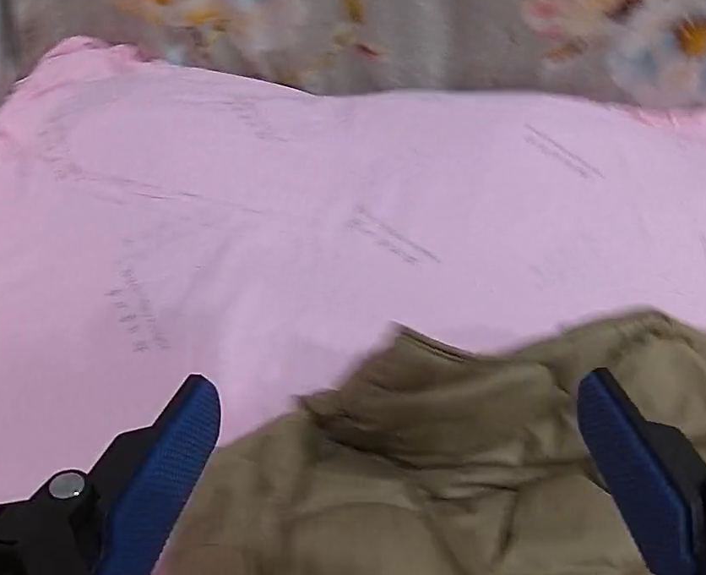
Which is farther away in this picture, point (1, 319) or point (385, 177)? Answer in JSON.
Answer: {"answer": "point (385, 177)"}
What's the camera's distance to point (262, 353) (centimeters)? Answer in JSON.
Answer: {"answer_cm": 34.1}
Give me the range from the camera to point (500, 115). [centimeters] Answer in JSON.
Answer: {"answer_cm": 58.1}
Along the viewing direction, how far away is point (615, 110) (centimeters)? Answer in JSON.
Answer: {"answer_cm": 61.7}
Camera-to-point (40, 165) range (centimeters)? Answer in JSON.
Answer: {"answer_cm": 44.1}
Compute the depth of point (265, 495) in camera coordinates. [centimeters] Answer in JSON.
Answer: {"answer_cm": 23.0}
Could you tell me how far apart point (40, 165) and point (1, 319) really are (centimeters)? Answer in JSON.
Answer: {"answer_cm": 18.0}
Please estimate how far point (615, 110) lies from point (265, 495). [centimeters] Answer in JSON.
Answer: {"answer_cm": 65.2}
